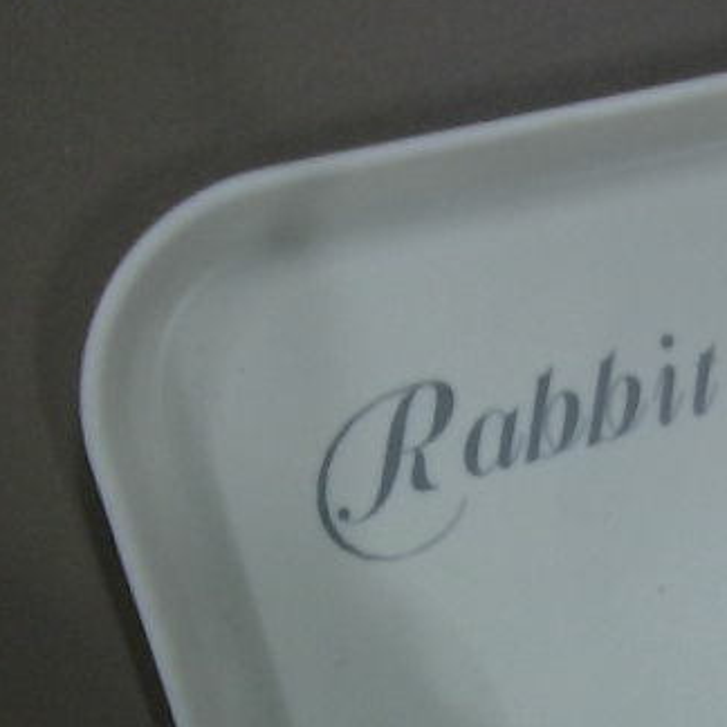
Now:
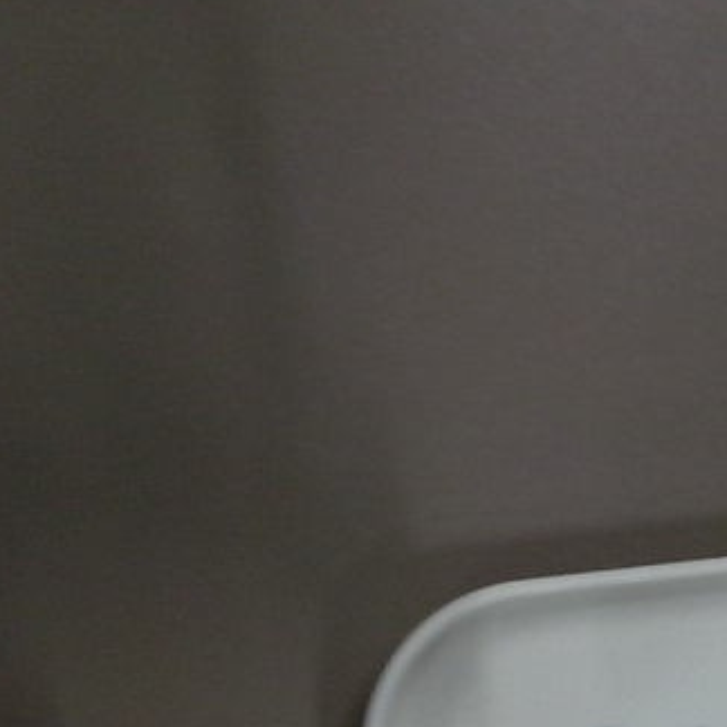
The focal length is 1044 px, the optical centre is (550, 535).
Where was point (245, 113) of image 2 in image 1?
out of view
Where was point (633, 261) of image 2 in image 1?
out of view
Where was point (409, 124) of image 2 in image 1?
out of view
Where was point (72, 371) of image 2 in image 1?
out of view
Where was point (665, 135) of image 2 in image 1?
out of view
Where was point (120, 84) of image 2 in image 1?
out of view
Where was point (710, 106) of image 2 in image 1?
out of view
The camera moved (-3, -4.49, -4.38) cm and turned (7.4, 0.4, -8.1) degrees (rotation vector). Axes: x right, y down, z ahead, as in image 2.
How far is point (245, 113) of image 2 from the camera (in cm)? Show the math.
Match in image 1: out of view, so can't triangulate
Depth ≈ 18.4 cm
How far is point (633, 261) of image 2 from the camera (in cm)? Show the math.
Match in image 1: out of view, so can't triangulate
Depth ≈ 20.5 cm
